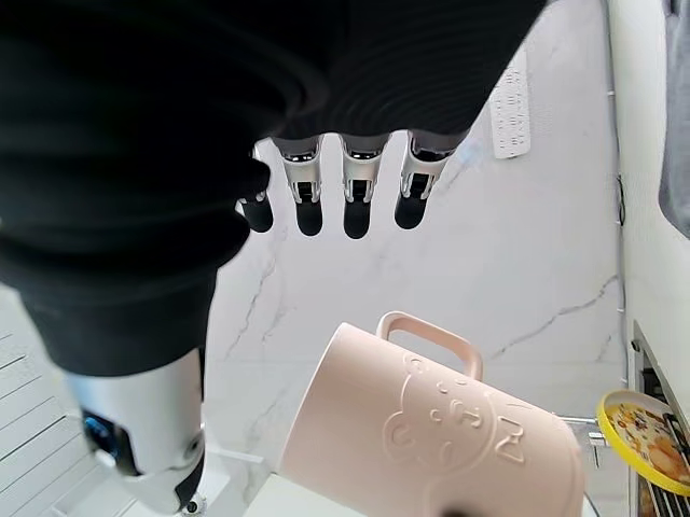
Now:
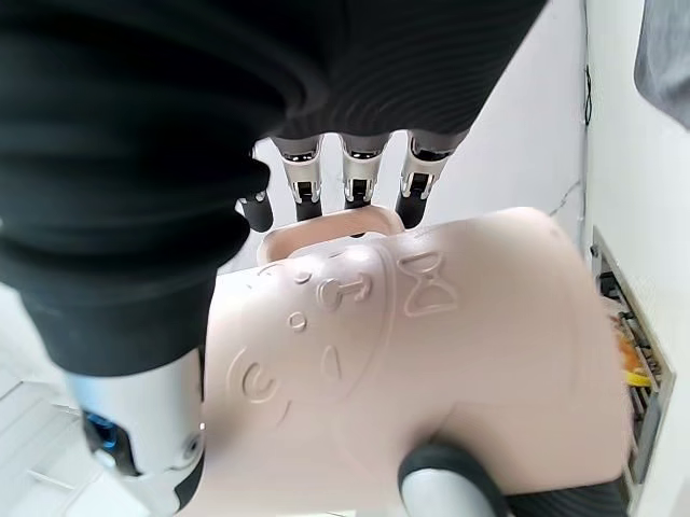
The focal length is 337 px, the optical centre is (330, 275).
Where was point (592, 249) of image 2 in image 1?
[633, 343]
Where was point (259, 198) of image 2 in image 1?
on the gripper
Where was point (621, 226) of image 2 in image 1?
[658, 327]
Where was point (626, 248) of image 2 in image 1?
[664, 350]
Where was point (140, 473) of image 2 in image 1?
on the gripper
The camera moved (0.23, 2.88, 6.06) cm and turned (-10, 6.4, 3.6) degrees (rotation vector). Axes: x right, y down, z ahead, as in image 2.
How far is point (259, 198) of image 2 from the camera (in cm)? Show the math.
Same point in image 1: it moves with the camera, so can't triangulate
Estimated depth ≈ 15.9 cm
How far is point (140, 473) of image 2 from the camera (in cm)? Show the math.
Same point in image 1: it moves with the camera, so can't triangulate
Estimated depth ≈ 7.6 cm
